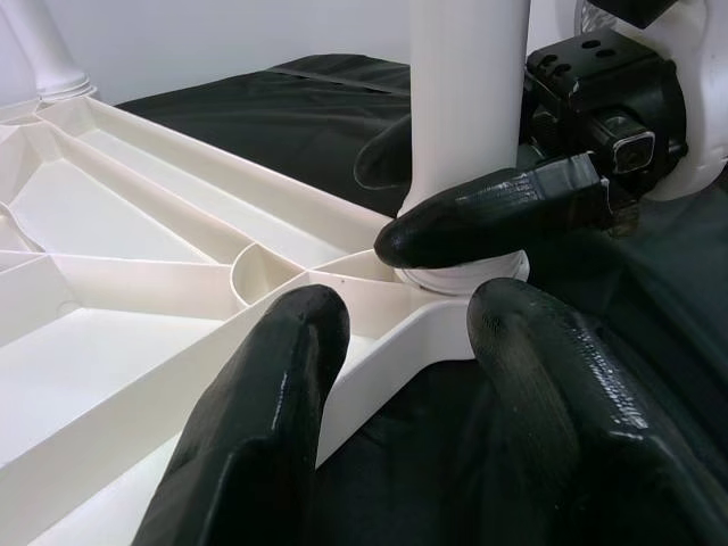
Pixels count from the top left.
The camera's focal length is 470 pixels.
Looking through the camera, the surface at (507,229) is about 13 centimeters away.
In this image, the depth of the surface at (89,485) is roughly 13 centimeters.
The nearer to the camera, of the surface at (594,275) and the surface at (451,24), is the surface at (451,24).
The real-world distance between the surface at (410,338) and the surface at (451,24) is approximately 9 centimeters.
